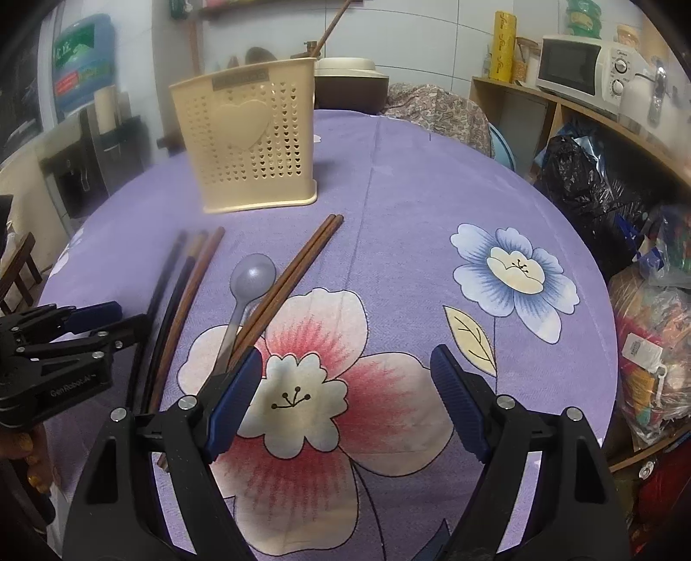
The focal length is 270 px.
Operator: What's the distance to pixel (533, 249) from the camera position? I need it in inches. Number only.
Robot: 9.1
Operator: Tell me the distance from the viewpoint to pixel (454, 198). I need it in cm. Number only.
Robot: 29.3
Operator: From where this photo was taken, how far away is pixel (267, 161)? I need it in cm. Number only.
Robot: 23.5
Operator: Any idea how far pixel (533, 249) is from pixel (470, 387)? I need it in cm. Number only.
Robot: 22.7
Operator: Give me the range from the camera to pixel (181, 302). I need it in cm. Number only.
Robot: 17.8
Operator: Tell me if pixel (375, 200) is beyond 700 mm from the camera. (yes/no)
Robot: no
